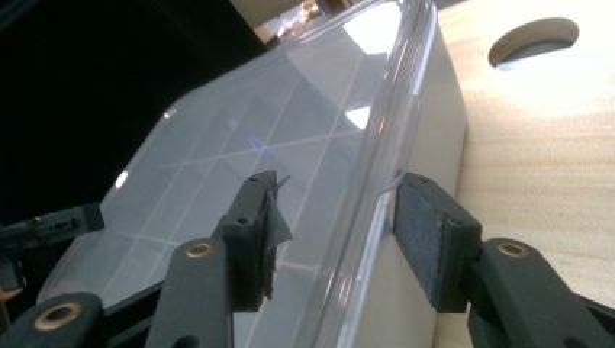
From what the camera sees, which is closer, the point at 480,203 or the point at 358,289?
the point at 358,289

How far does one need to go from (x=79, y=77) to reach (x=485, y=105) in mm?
899

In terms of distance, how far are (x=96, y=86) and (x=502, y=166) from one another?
920 millimetres

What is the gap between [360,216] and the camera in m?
0.095

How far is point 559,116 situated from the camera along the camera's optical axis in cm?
17.5

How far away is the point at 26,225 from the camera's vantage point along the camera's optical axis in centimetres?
24.5

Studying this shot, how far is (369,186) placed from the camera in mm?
100

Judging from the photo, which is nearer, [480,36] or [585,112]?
[585,112]

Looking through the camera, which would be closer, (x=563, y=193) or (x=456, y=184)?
(x=563, y=193)

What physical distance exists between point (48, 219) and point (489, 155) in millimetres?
331

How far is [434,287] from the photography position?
7.8 centimetres

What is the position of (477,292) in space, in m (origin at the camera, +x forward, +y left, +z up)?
(0.068, -0.037, -0.026)

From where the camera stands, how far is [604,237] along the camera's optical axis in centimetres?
13.6

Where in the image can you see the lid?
(240, 145)

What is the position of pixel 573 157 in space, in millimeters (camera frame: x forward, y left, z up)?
(159, -136, 8)

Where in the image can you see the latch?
[406,137]

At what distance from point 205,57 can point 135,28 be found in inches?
8.61

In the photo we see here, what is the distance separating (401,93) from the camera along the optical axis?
0.126 m

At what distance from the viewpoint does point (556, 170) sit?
16.1cm
